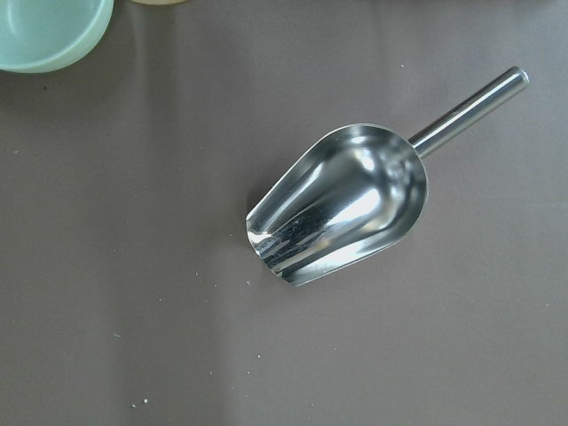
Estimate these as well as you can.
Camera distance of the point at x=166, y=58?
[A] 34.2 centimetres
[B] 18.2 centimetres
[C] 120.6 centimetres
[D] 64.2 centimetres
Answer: [A]
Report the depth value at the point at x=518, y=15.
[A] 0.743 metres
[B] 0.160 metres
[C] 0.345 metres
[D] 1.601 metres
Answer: [C]
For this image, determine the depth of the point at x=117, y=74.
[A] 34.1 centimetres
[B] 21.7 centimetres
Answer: [A]
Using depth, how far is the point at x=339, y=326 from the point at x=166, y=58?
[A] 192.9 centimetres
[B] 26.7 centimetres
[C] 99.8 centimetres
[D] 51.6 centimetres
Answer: [B]
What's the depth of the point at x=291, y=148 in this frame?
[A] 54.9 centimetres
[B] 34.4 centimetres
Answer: [B]
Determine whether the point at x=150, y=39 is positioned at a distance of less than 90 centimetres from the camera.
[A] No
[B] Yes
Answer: [B]
